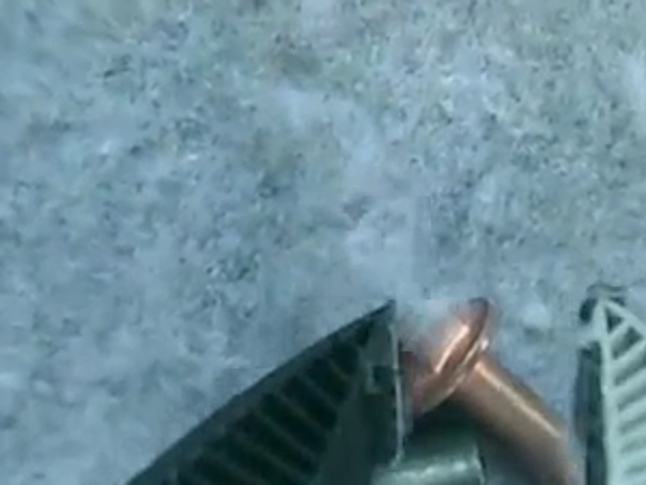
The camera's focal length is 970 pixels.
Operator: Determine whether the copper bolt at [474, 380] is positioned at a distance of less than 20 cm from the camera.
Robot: yes
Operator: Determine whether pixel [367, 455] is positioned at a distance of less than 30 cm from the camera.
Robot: yes
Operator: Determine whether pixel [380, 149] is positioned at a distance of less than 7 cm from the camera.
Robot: no
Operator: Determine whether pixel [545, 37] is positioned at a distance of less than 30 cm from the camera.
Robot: yes
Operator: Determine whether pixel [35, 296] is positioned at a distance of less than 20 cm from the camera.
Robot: yes
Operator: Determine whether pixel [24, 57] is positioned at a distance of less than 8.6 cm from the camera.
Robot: no
